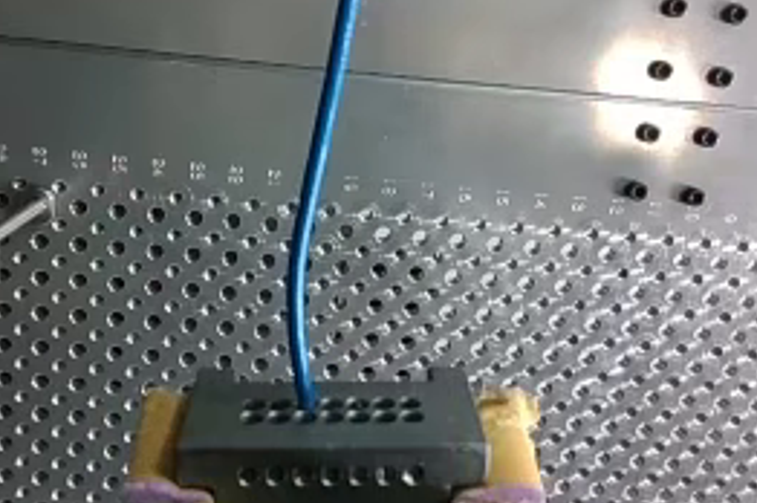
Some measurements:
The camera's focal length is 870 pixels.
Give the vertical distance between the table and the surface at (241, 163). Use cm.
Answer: 0.0 cm
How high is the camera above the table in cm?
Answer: 44.6 cm
